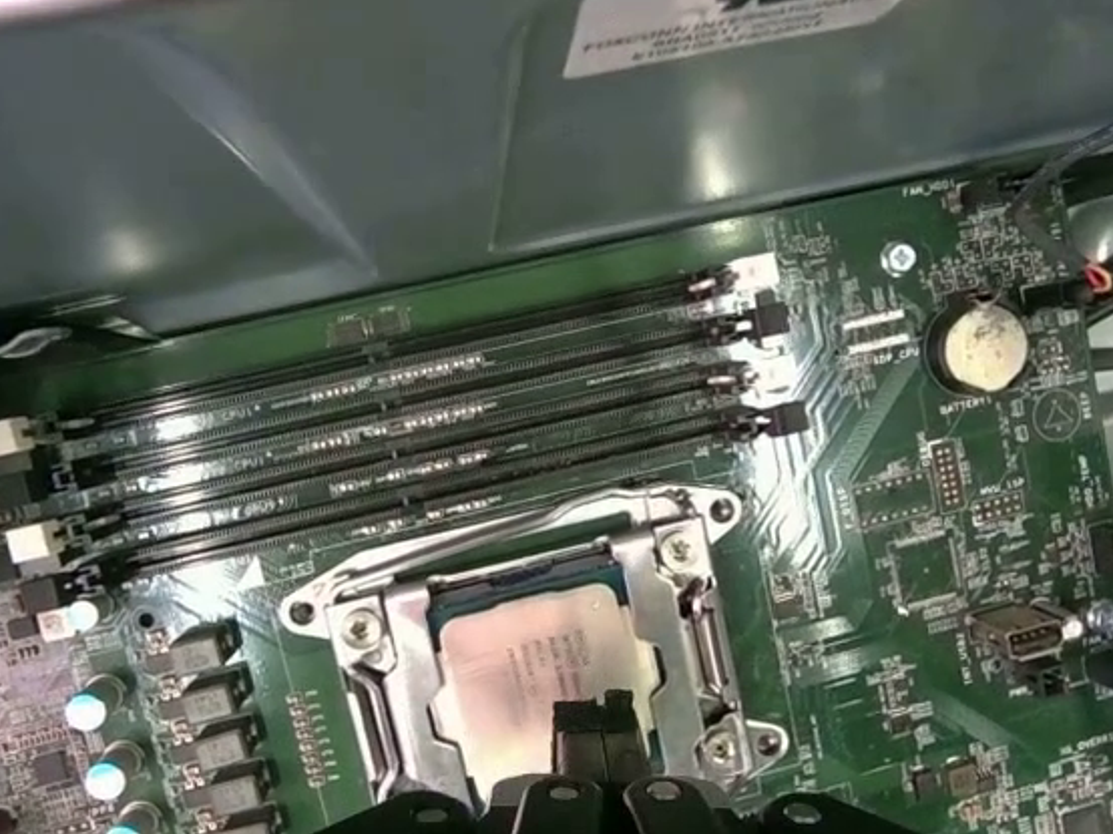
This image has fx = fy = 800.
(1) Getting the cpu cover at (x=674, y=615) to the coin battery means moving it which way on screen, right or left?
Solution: right
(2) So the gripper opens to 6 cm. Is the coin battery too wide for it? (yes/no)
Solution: no
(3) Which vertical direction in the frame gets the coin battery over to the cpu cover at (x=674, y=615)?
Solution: down
